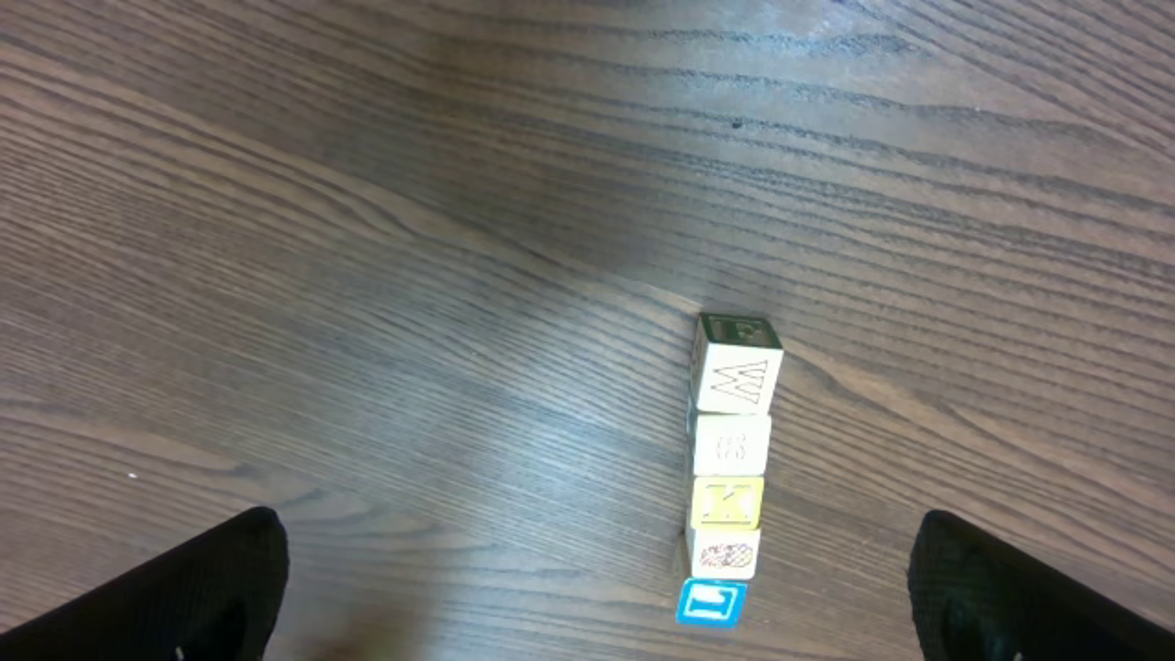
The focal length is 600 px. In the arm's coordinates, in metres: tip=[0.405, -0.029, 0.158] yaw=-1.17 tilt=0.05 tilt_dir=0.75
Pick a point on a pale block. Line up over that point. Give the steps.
Pale block: pixel (737, 342)
Spot straight below the gripper: (595, 252)
Error right in the picture ≈ 0.056 m
Error up in the picture ≈ -0.027 m
Picture right, in the arm's axes = (cos(yaw), sin(yaw)) = (cos(-1.17), sin(-1.17)) = (0.390, -0.921)
Picture up, in the arm's axes = (-sin(yaw), cos(yaw)) = (0.921, 0.390)
Move = error right × picture right + error up × picture up = 0.056 × (0.390, -0.921) + (-0.027) × (0.921, 0.390) = (-0.003, -0.062) m
New position = tip + move = (0.405, -0.029) + (-0.003, -0.062) = (0.402, -0.091) m
Distance to move = √((-0.003)² + (-0.062)²) = 0.062 m
Lined up to begin with (within 0.02 m)? 0.062 ≥ 0.02, so no
